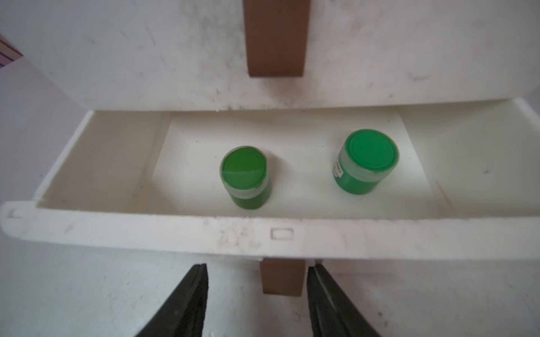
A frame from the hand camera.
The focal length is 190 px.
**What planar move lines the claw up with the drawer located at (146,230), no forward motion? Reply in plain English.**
2.0 inches to the left and 1.1 inches up to line up with the drawer located at (146,230).

